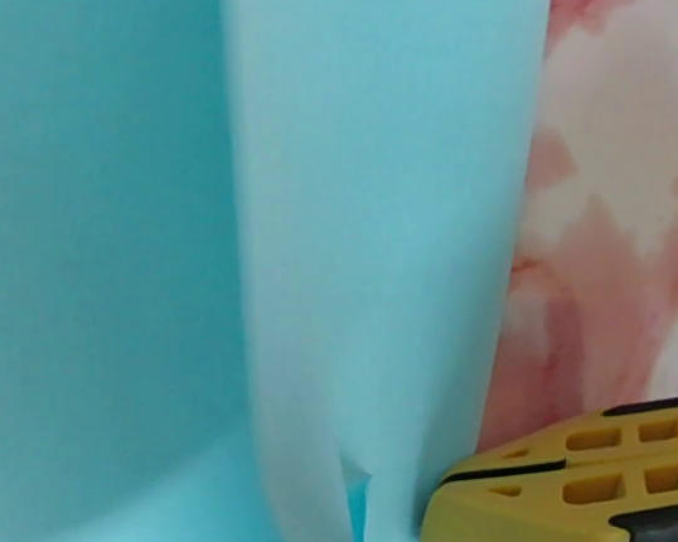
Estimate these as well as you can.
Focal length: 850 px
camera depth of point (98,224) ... 10.4 centimeters
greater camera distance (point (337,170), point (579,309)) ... point (579,309)
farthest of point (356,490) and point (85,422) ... point (356,490)
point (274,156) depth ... 11.8 centimeters
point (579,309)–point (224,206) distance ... 8.3 centimeters
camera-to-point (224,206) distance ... 11.4 centimeters
